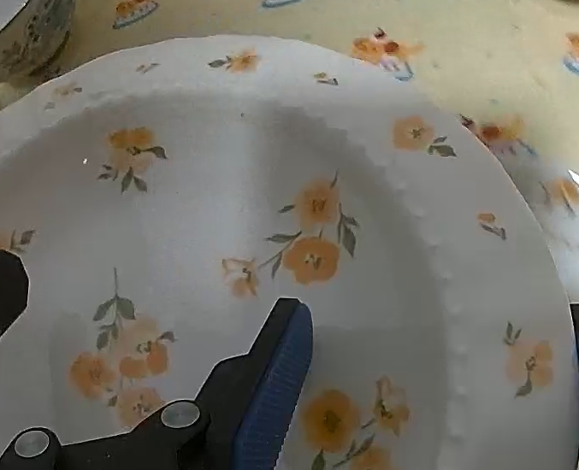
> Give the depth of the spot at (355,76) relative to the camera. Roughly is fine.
approximately 0.14 m
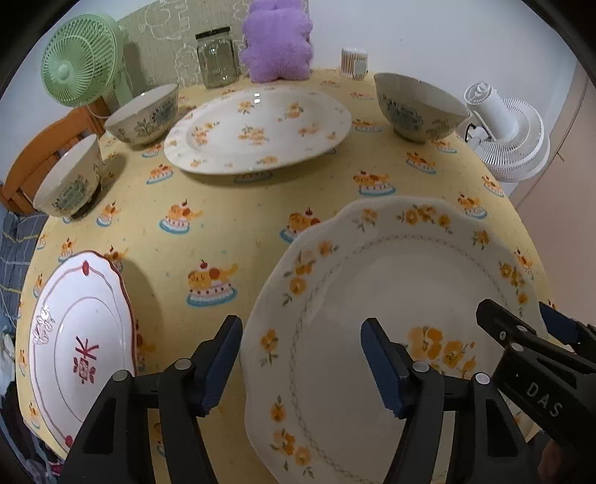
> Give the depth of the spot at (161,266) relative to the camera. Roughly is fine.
approximately 0.16 m
